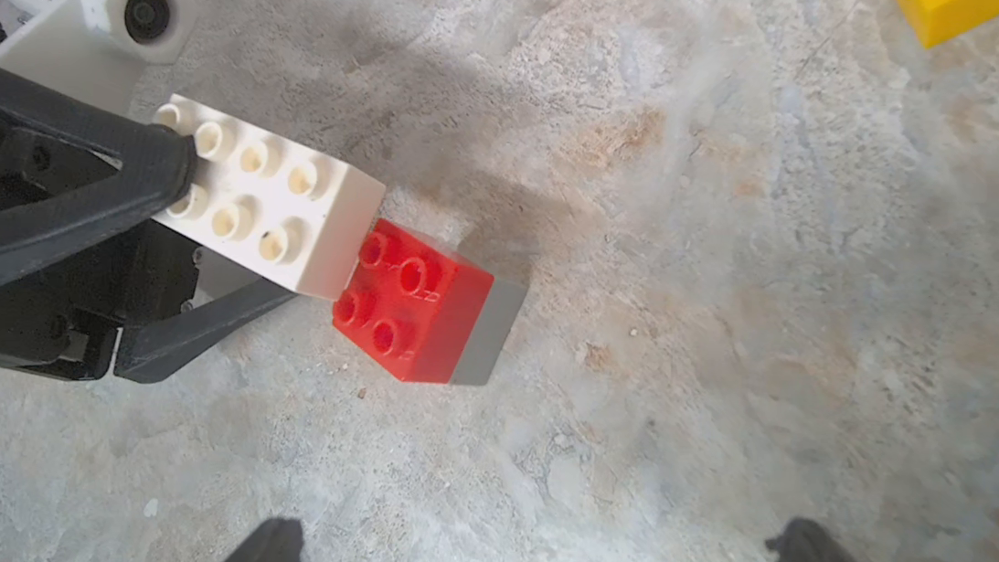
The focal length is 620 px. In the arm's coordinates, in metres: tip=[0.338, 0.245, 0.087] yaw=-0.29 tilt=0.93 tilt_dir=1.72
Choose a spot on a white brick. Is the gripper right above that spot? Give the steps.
White brick: at (271, 192)
Going straight down, the gripper lands at: (679, 505)
Error right in the picture ≈ -0.078 m
Error up in the picture ≈ 0.069 m
Picture right, in the arm's axes = (cos(yaw), sin(yaw)) = (cos(-0.29), sin(-0.29)) = (0.958, -0.286)
Picture up, in the arm's axes = (-sin(yaw), cos(yaw)) = (0.286, 0.958)
Move = error right · picture right + error up · picture up = -0.078 · (0.958, -0.286) + 0.069 · (0.286, 0.958) = (-0.055, 0.088) m
New position = tip + move = (0.338, 0.245) + (-0.055, 0.088) = (0.283, 0.333) m
Distance to move = √((-0.055)² + 0.088²) = 0.104 m
Lined up (within 0.02 m)? 0.104 ≥ 0.02, so no
